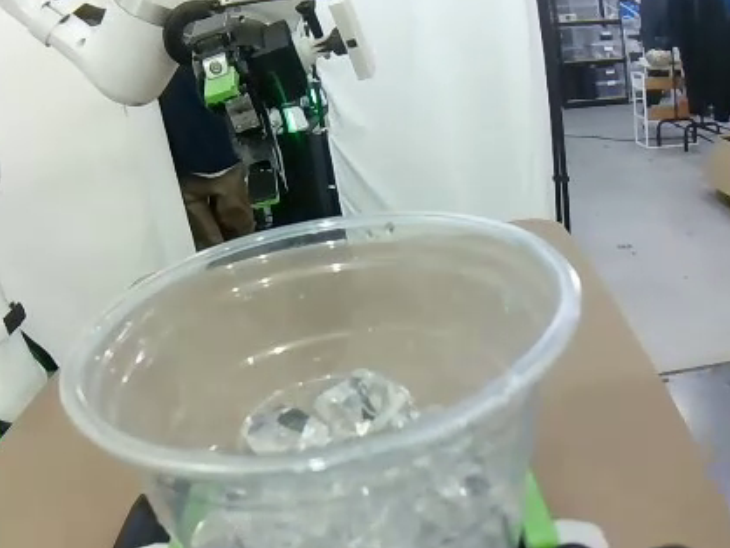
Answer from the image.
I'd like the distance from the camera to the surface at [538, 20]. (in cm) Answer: approximately 211.8 centimeters
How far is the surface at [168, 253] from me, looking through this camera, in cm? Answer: approximately 177.2 centimeters
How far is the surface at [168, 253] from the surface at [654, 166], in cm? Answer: approximately 323.8 centimeters
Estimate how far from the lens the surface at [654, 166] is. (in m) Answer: approximately 3.772 meters
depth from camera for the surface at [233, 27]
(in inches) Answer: approximately 18.0 inches
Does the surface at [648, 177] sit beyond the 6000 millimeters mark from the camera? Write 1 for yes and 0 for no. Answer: 0
